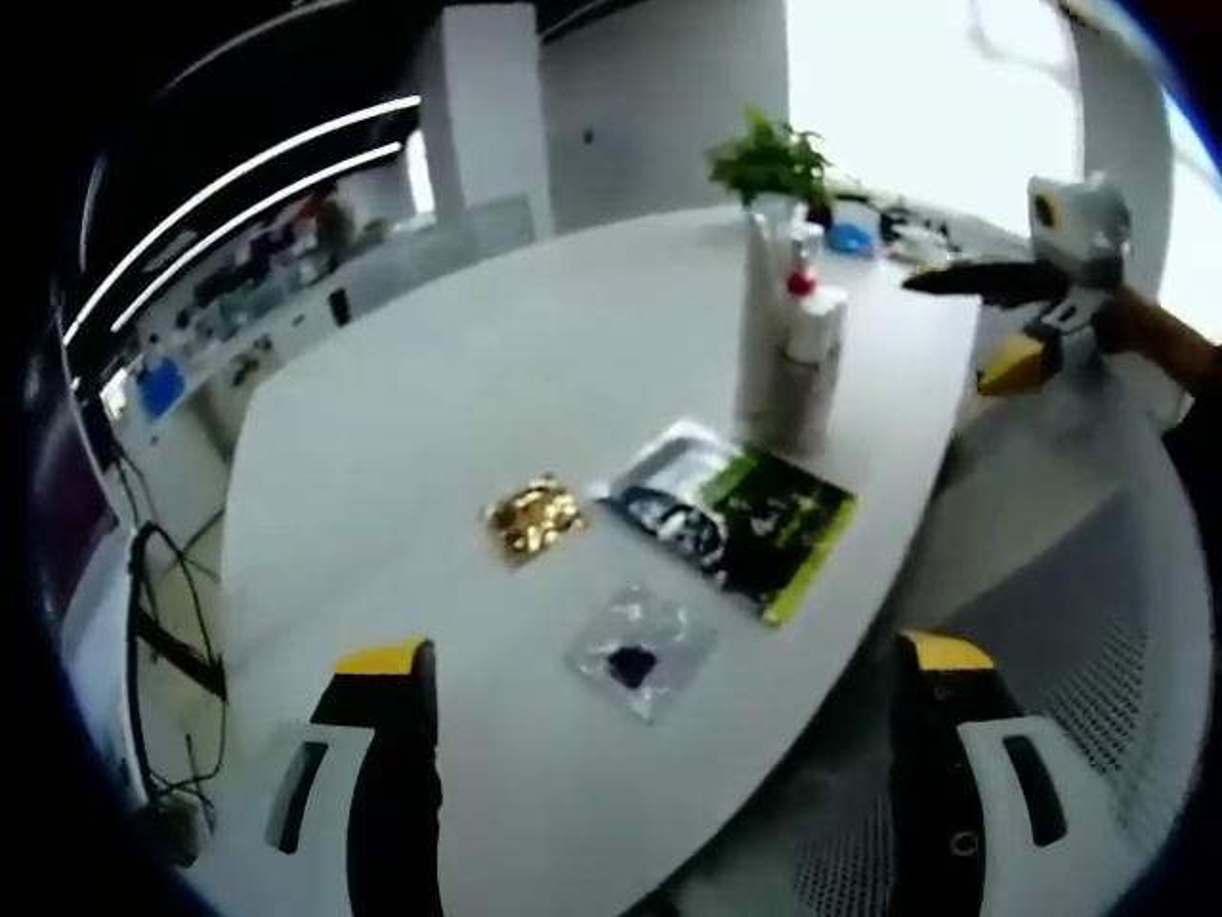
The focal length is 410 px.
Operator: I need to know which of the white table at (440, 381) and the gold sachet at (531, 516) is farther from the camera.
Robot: the white table
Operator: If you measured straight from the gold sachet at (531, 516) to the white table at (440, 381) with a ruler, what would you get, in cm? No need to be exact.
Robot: about 29 cm
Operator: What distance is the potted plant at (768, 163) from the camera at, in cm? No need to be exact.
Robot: about 79 cm
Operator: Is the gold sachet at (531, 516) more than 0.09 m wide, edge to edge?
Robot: nope
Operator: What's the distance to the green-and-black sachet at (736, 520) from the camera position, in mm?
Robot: about 261 mm
